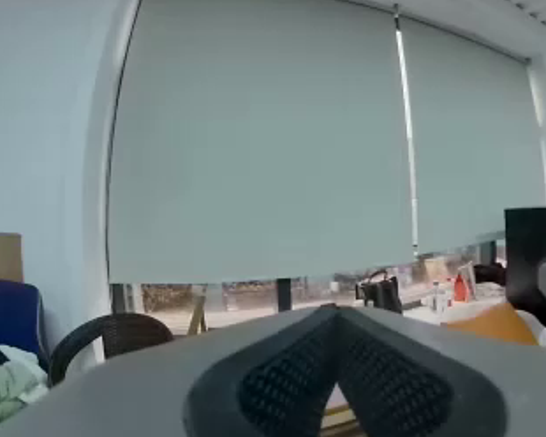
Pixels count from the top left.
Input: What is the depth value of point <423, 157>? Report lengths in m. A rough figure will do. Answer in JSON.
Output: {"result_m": 1.56}
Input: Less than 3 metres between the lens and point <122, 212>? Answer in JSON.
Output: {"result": true}
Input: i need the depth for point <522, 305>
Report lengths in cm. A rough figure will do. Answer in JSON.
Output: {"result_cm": 132}
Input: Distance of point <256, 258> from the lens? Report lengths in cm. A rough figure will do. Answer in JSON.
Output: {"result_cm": 143}
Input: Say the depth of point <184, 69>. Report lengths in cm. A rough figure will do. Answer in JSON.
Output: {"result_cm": 134}
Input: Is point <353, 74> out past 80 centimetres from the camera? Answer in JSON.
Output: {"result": true}
